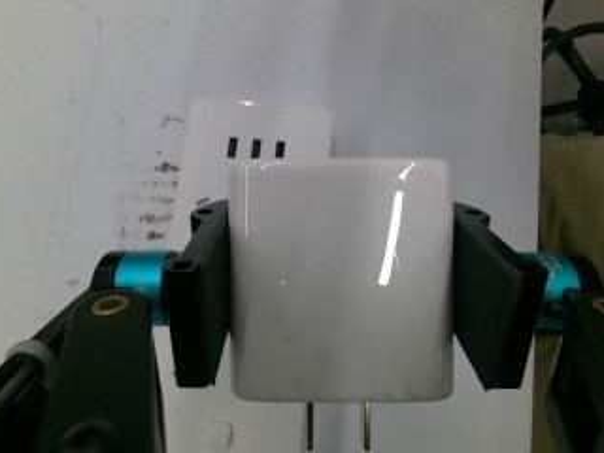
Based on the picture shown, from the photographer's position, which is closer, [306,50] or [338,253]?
[338,253]

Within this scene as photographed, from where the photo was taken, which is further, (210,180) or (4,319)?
(4,319)

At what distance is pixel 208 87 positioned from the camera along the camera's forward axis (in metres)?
0.277

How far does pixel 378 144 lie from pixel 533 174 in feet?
0.326

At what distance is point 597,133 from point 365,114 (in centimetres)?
80.4

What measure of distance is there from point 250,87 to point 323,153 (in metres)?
0.080

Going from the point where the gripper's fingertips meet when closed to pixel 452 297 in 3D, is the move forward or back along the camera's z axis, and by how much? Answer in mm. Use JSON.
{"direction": "back", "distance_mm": 35}

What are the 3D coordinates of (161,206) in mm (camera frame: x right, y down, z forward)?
(-92, -13, 267)

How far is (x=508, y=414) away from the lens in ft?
0.785

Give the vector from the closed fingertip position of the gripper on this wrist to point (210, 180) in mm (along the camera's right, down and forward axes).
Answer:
(-62, -34, 124)

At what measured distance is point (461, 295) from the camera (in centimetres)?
7.7

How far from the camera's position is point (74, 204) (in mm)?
270

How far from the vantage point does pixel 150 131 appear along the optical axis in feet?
0.901

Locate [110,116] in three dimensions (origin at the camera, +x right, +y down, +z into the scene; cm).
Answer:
(-13.1, -7.5, 27.8)

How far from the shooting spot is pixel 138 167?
271 mm

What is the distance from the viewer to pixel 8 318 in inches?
10.26

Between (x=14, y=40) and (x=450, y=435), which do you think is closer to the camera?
(x=450, y=435)

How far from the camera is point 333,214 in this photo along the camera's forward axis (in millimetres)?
78

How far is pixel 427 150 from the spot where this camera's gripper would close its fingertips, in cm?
17.7

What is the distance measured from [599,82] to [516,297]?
0.962 metres

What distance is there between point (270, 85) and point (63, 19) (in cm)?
16.0

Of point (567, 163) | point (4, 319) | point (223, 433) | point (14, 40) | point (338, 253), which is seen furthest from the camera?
point (567, 163)

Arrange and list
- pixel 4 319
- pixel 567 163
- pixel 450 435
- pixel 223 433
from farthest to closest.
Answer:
pixel 567 163 → pixel 4 319 → pixel 450 435 → pixel 223 433

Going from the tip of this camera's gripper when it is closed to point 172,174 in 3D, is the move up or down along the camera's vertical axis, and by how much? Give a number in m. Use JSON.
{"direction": "up", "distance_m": 0.042}

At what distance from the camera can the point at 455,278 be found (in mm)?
79

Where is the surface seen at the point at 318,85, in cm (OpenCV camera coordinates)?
(1.1, -9.4, 27.4)

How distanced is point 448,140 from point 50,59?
280 millimetres
